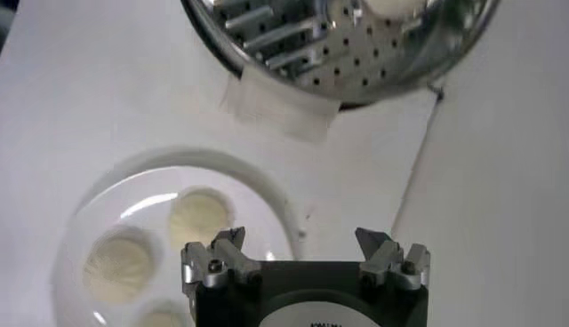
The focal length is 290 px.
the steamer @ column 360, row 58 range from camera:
0.302 meters
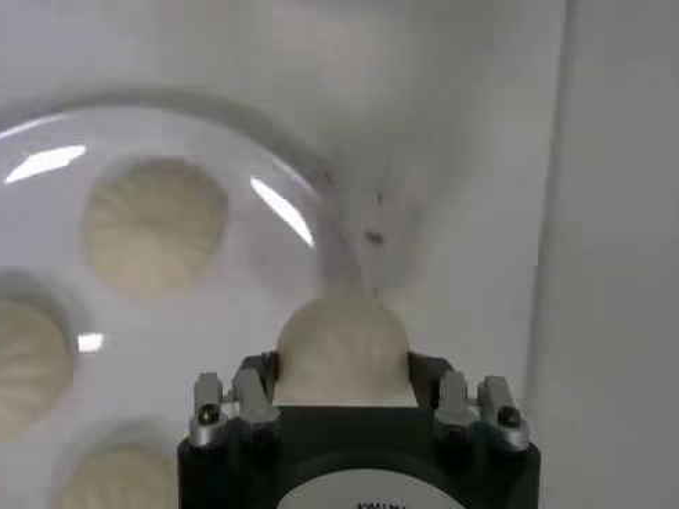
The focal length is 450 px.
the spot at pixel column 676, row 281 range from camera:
0.331 meters
